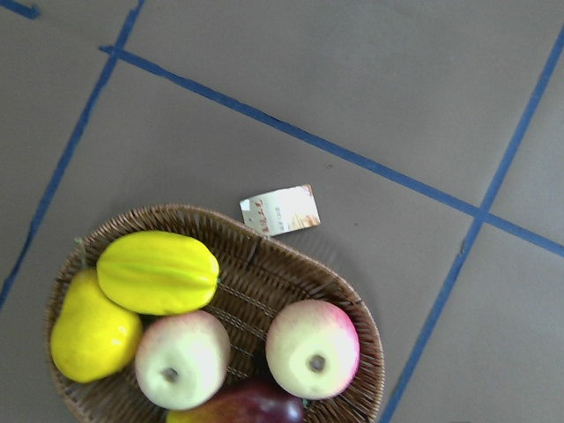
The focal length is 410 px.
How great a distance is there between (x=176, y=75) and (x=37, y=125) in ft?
0.489

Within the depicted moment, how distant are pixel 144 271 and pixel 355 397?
0.734 ft

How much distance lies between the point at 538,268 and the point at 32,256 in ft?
1.662

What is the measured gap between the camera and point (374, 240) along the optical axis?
1.335 feet

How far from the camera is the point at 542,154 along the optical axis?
40.5cm

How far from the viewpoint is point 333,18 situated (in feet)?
1.331

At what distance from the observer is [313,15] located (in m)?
0.406

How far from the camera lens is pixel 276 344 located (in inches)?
13.20

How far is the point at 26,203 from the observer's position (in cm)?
40.9

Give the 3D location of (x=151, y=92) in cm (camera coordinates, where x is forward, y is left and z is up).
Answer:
(40.7, 13.2, 11.7)

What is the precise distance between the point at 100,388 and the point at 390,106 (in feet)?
1.274

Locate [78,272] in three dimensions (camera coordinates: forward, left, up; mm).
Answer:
(366, 184, -56)

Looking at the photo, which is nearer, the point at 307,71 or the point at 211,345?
the point at 211,345

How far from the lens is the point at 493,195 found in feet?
1.331

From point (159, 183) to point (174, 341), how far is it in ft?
0.517

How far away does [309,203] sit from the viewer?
40.3cm

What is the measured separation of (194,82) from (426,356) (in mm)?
359

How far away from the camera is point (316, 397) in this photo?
1.085 ft

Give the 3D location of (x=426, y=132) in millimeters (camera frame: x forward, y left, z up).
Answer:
(406, -142, 77)

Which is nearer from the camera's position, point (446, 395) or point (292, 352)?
point (292, 352)
